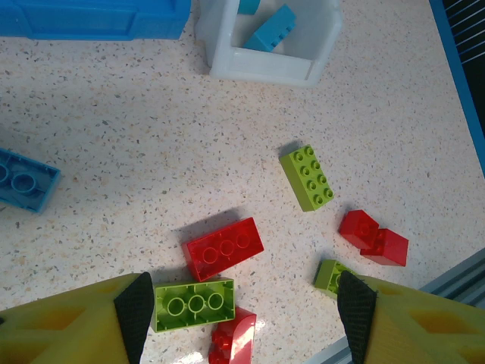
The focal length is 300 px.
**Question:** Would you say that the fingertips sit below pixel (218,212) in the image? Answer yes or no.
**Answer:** Yes.

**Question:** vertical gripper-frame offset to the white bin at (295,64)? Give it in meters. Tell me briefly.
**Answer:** 0.044 meters up in the tool frame.

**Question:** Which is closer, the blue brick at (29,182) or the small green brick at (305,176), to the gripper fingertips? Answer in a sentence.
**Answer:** It's the blue brick that's closer.

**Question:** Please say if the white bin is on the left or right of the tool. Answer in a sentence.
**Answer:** It's right for the white bin.

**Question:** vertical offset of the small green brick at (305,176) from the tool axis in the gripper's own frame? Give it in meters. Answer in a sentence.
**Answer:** Move 0.057 meters down.

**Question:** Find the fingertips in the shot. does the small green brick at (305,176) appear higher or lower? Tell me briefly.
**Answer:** The small green brick at (305,176) is higher in the shot.

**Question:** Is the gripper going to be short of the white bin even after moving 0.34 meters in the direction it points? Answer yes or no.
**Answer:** No

